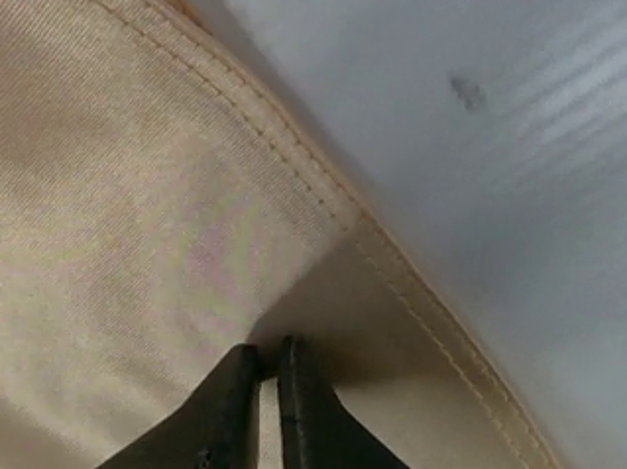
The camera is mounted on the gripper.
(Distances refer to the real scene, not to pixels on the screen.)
Input: How much is the distance from pixel (256, 53) to pixel (512, 83)?
Output: 40 millimetres
Input: Need depth of pixel (130, 93) from the camera.
Output: Roughly 124 millimetres.
Input: depth of pixel (293, 375)
Output: Depth: 122 millimetres.
Input: Estimate depth: pixel (352, 224).
Output: Roughly 130 millimetres.
Input: What's the depth of pixel (510, 24) in this frame?
Output: It's 118 millimetres away.
Input: Looking at this photo, what's the depth of pixel (502, 187)?
Output: 129 millimetres, roughly.
